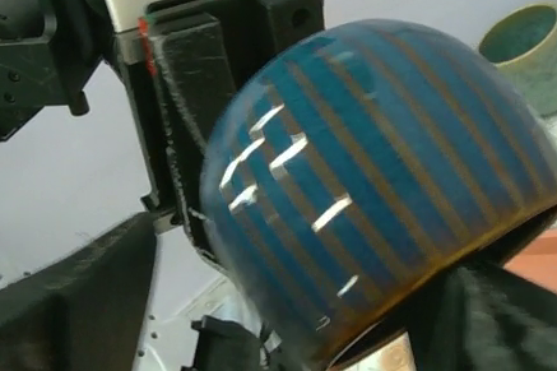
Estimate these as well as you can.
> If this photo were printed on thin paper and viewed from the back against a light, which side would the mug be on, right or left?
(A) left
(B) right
A
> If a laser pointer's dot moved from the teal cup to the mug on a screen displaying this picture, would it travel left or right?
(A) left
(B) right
A
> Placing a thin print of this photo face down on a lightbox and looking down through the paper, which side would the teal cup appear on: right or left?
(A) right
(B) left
B
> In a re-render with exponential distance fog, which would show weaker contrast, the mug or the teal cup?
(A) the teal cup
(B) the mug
A
